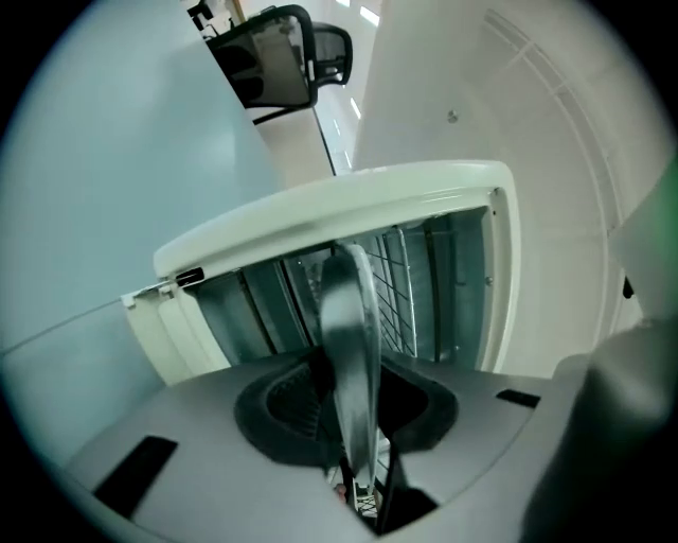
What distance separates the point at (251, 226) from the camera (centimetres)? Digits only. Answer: 7
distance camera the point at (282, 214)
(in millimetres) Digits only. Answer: 70
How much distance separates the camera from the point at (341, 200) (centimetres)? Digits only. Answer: 9
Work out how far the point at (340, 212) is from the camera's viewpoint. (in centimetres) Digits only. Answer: 9
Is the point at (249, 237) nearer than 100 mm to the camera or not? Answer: yes
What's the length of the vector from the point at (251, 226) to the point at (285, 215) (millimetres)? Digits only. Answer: 18
